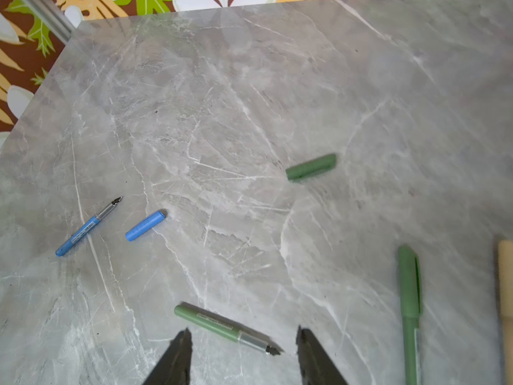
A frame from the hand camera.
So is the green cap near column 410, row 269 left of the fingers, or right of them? Pretty sure it's right.
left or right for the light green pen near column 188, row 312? Left, judging by the image.
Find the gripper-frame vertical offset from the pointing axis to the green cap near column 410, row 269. It's 5.6 cm down in the gripper's frame.
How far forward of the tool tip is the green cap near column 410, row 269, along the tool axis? 10.6 cm forward.
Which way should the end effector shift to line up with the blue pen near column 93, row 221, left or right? The answer is left.
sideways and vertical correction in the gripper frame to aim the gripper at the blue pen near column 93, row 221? It's 21.3 cm left and 8.9 cm down in the gripper's frame.
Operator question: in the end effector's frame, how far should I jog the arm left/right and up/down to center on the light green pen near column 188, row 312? Move 5.6 cm left and 12.8 cm down.
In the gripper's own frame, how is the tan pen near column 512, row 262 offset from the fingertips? In the tool frame, the offset from the fingertips to the tan pen near column 512, row 262 is 22.1 cm right, 3.8 cm down and 9.1 cm forward.
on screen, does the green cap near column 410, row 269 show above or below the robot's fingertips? The green cap near column 410, row 269 appears above the robot's fingertips in the image.
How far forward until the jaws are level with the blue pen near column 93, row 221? It's 24.6 cm.
